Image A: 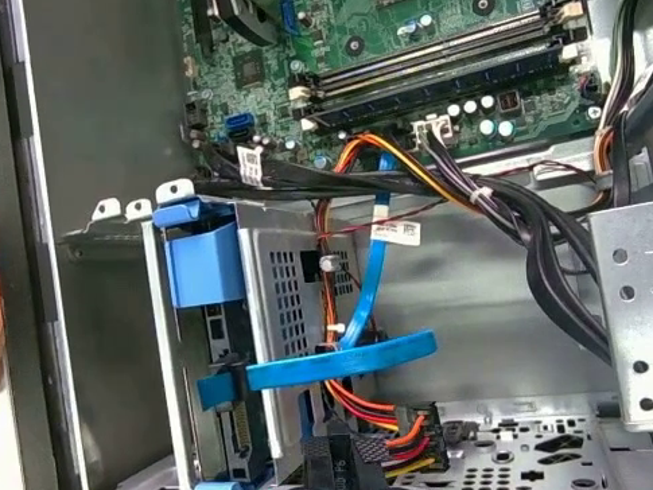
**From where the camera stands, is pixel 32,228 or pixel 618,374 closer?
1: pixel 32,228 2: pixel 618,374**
2

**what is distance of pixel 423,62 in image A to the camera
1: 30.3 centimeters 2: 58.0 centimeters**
1

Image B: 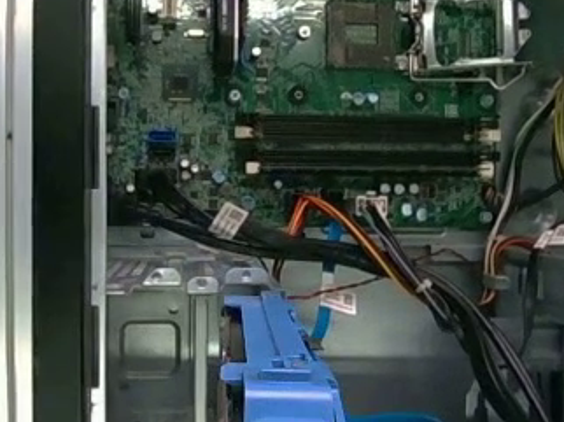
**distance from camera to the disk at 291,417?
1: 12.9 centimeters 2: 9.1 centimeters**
1

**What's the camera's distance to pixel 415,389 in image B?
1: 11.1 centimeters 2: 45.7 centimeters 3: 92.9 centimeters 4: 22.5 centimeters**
2

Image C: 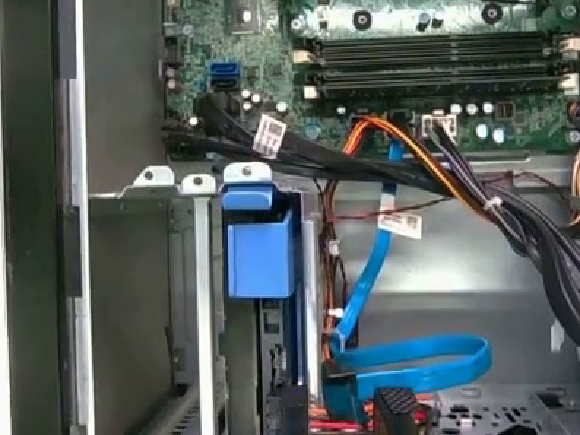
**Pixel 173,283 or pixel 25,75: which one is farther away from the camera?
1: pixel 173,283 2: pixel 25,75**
1

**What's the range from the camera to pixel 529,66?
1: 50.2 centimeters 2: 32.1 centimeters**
2

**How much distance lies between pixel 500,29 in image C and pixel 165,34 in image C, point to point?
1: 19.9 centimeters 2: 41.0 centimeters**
1

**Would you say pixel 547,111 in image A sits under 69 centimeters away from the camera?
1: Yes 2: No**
1

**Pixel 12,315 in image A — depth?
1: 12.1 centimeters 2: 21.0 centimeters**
2

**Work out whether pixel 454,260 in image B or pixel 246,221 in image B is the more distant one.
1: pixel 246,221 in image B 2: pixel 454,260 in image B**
2

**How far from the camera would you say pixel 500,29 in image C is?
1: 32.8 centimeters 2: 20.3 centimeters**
1

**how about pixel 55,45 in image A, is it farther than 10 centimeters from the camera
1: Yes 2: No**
1

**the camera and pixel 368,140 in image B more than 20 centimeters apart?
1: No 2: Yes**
2

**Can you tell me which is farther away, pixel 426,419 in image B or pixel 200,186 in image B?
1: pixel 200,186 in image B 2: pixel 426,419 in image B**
1

